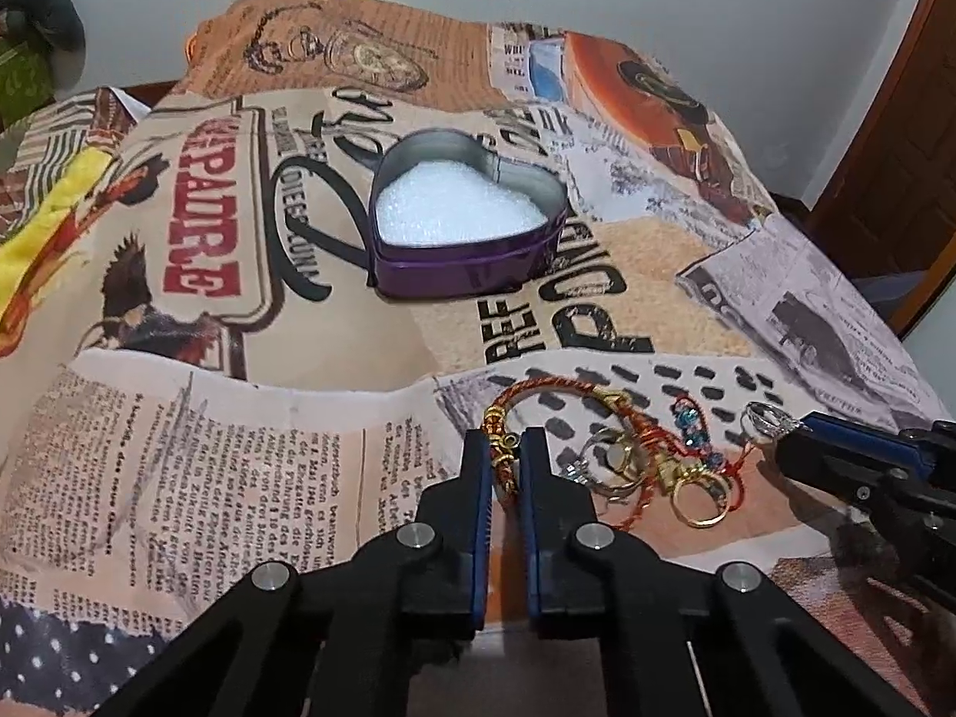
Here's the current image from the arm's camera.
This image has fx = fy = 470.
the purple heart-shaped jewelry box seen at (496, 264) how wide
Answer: About 9.8 cm
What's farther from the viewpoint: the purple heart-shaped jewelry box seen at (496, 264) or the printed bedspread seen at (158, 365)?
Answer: The purple heart-shaped jewelry box
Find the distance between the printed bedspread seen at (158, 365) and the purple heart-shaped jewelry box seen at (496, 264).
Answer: About 15.3 cm
